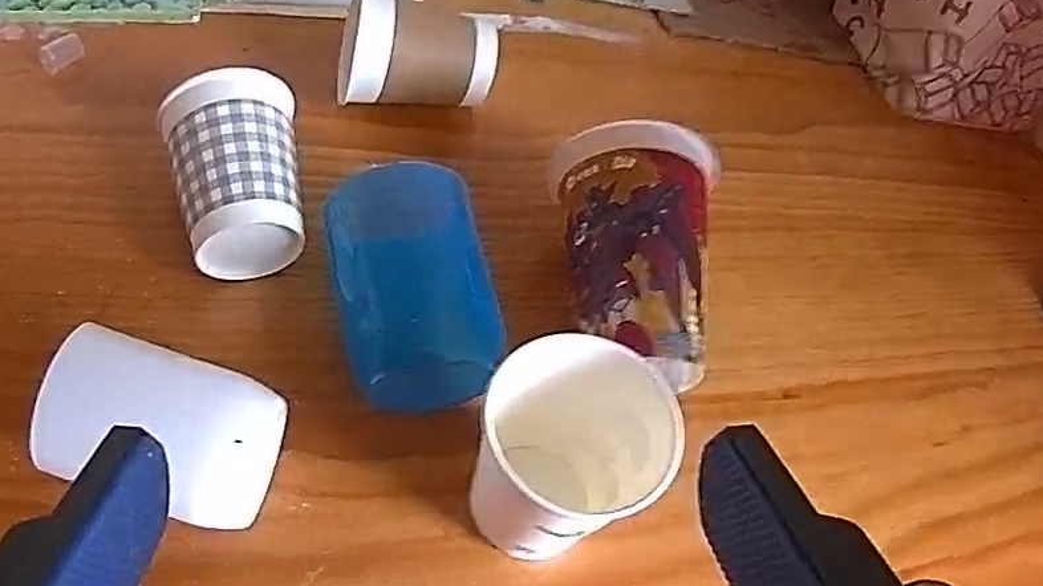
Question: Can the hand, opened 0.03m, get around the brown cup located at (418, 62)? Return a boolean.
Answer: false

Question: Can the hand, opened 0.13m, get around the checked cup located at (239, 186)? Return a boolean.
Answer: true

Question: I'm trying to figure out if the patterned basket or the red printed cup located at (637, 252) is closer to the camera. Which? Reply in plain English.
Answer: Checking the patterned basket against the red printed cup located at (637, 252), the one with less depth is the red printed cup.

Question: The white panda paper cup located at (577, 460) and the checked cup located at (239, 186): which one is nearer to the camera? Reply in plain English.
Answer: The nearer to the camera, of the white panda paper cup located at (577, 460) and the checked cup located at (239, 186), is the white panda paper cup.

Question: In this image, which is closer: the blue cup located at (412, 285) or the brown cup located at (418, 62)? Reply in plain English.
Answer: Weighing the blue cup located at (412, 285) against the brown cup located at (418, 62) for camera distance, the nearer is the blue cup.

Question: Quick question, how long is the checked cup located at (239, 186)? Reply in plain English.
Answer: Lengthwise, the checked cup located at (239, 186) comes in at around 0.105m.

